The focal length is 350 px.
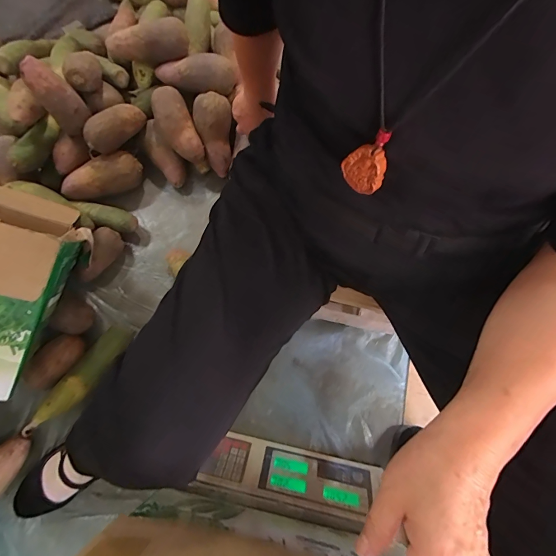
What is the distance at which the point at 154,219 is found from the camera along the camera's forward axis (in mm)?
772

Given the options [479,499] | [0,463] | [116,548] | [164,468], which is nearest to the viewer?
[479,499]

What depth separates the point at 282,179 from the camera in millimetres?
360

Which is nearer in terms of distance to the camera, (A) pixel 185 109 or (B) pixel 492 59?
(B) pixel 492 59

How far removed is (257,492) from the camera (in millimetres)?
539

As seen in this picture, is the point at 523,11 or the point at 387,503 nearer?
the point at 523,11

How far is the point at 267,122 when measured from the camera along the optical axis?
1.399 ft

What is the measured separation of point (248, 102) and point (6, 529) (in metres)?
0.826

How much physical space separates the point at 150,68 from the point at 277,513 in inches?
35.24

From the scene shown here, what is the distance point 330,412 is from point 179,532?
1.176 ft

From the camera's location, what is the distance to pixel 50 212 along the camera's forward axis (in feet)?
2.057

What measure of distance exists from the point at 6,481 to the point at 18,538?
100 millimetres

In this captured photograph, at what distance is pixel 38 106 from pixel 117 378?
2.224 feet

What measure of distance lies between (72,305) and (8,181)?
0.309m

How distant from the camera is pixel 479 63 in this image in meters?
0.178

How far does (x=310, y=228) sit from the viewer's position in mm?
364

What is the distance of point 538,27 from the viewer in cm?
15.6

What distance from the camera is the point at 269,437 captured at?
0.626m

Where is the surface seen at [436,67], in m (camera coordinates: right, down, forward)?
(0.087, -0.117, 0.191)

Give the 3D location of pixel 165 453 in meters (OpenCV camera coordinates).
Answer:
(-0.086, 0.133, 0.267)

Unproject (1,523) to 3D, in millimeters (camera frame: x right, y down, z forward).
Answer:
(-469, 415, 592)

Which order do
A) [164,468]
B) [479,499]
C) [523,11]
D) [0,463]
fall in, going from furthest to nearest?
[0,463] → [164,468] → [479,499] → [523,11]

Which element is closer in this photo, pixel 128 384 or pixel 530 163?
pixel 530 163
